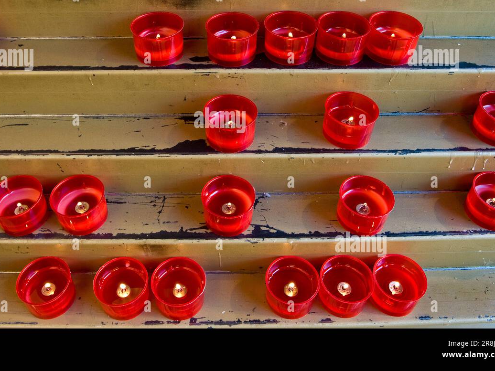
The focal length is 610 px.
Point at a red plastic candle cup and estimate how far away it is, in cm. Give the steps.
Location: (46, 287)
Edges: (40, 257), (52, 318)
Span in pixels = √((52 - 40)² + (318 - 257)²) = 62 px
Physical span ≈ 6.5 cm
Depth = focal length × physical span / span in pixels = 610 × 6.5 / 62 = 64.0 cm
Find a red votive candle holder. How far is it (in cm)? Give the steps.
Location: (178, 288)
Edges: (177, 257), (180, 319)
Span in pixels = √((180 - 177)² + (319 - 257)²) = 62 px
Physical span ≈ 6.6 cm
Depth = focal length × physical span / span in pixels = 610 × 6.6 / 62 = 64.9 cm
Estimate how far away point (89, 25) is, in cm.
70.6
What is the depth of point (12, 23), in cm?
70.9
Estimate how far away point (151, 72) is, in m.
0.661
